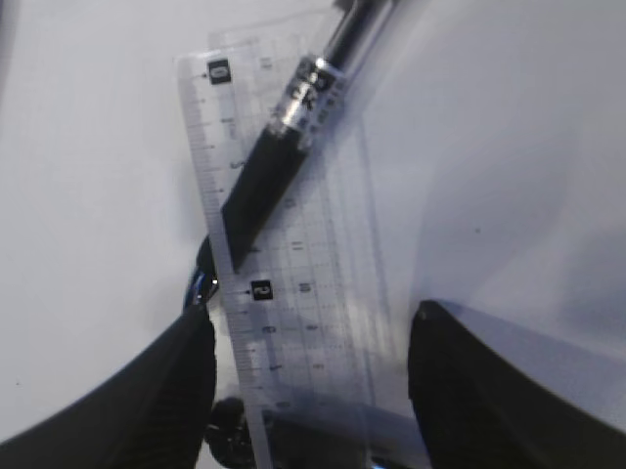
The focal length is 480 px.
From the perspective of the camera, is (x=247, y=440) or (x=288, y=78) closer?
(x=288, y=78)

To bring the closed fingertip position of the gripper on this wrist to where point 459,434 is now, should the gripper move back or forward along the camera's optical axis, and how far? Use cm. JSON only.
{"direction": "back", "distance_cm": 3.4}

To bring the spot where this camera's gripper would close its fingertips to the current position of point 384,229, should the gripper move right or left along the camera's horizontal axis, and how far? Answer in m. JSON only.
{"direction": "right", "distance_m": 0.018}

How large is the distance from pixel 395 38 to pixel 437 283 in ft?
0.19

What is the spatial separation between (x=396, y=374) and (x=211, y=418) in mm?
51

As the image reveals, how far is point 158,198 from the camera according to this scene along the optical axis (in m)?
0.13

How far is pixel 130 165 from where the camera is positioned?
12.7 centimetres

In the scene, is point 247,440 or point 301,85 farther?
point 247,440

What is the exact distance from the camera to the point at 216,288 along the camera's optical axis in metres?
0.12

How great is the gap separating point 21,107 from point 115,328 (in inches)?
2.60

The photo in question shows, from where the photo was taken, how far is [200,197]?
12.5 cm

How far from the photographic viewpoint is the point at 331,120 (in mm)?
113

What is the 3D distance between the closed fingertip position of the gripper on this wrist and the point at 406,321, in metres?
0.02

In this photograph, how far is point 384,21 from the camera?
10.7 cm

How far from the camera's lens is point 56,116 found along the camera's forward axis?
12.9 centimetres

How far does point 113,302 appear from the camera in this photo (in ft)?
0.45

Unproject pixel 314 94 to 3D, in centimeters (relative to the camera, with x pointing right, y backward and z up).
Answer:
(0.0, -10.5, 2.7)

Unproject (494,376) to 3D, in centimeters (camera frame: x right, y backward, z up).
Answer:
(3.1, -8.3, -2.8)

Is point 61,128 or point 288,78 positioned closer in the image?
point 288,78

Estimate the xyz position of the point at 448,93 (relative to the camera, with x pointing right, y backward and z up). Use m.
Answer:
(0.030, -0.107, 0.027)

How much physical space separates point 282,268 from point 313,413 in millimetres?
40

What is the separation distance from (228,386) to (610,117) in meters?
0.12

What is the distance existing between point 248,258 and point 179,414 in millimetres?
37

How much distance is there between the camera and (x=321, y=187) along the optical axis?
11.6 centimetres

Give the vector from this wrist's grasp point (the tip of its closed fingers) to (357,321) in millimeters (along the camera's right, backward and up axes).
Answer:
(12, -3, -2)
